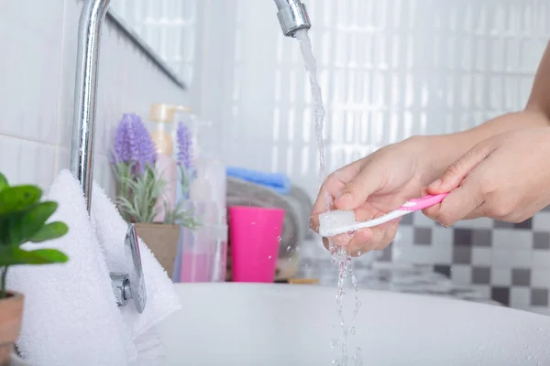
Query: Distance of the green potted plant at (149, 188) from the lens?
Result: 117.9cm
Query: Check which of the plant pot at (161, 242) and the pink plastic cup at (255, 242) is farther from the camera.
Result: the pink plastic cup
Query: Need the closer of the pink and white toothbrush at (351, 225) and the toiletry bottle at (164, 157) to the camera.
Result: the pink and white toothbrush
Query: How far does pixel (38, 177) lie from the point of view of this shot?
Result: 98.2cm
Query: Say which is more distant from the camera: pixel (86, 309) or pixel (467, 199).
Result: pixel (467, 199)
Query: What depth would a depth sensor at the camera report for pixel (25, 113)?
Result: 94.2cm
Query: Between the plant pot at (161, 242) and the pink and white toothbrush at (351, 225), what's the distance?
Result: 25.9cm
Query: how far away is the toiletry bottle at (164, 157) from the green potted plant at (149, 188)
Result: 10.1cm
